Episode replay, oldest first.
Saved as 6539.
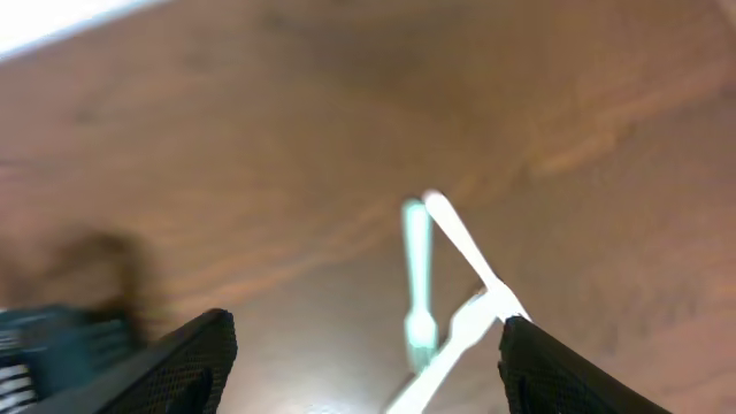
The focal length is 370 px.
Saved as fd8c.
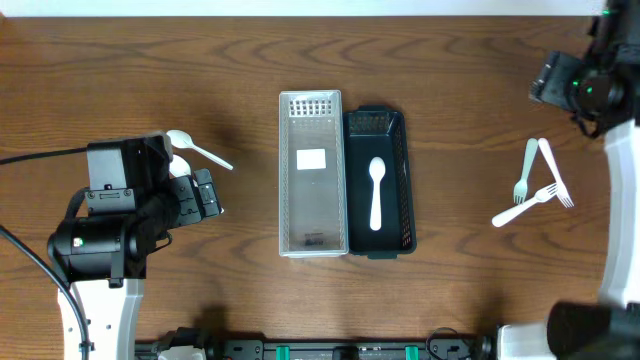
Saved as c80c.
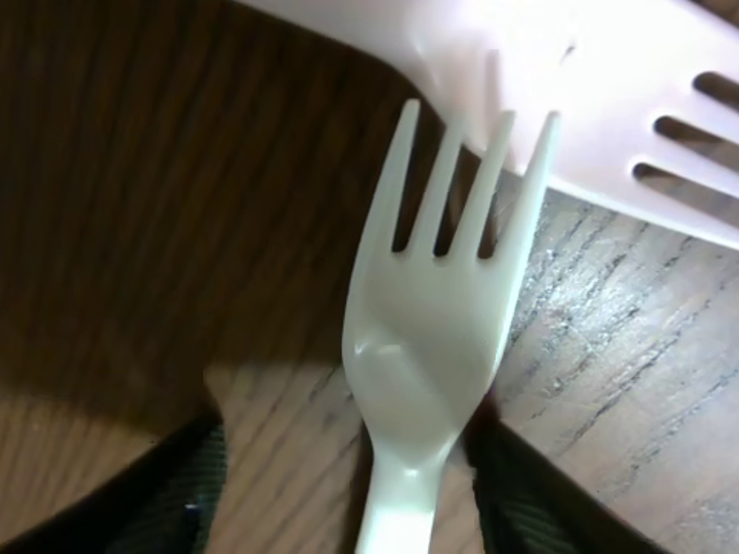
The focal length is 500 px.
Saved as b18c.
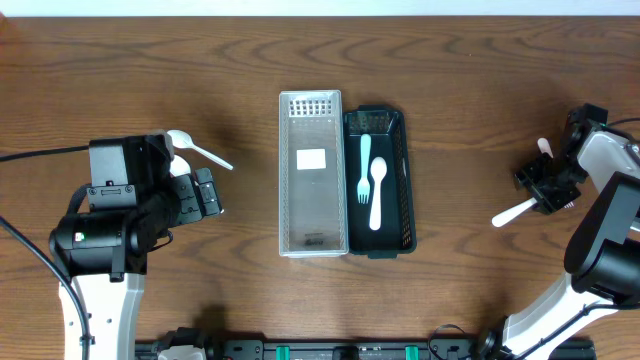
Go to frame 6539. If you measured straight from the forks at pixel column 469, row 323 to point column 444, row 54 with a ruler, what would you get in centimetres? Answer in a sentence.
A string stretched from the forks at pixel column 469, row 323 to point column 444, row 54 would measure 27.9 centimeters.

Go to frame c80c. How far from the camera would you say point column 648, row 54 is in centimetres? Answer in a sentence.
The camera is separated from point column 648, row 54 by 6.3 centimeters.

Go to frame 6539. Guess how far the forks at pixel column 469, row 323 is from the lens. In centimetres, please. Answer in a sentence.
The z-distance from the camera to the forks at pixel column 469, row 323 is 36.0 centimeters.

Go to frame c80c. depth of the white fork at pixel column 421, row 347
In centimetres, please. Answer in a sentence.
Along the camera's viewing axis, the white fork at pixel column 421, row 347 is 7.8 centimeters out.

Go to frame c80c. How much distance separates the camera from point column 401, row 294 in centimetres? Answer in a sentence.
The depth at point column 401, row 294 is 7.4 centimeters.

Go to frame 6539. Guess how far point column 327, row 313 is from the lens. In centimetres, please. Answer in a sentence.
Looking through the camera, point column 327, row 313 is about 36.5 centimeters away.

